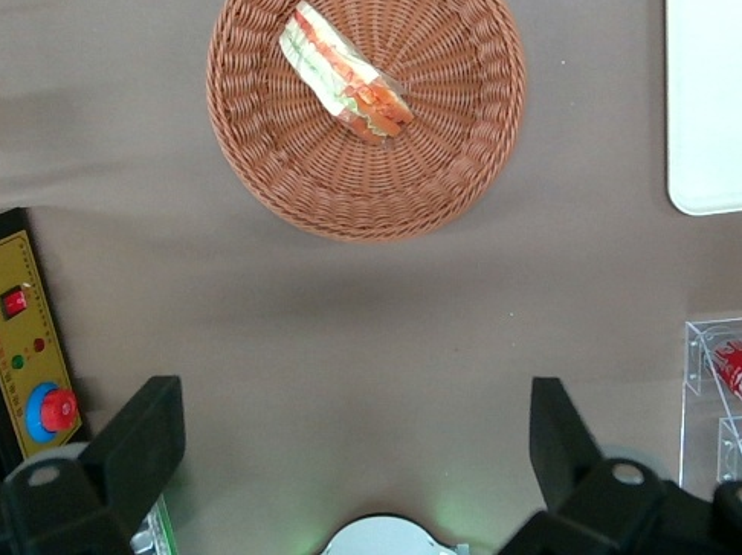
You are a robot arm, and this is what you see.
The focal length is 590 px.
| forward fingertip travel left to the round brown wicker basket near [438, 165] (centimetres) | 44.3 |
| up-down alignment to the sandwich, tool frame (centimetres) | 9.8 up |
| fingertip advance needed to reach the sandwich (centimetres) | 33.9 |
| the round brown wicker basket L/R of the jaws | right |
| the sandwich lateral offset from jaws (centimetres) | 3.6 left |
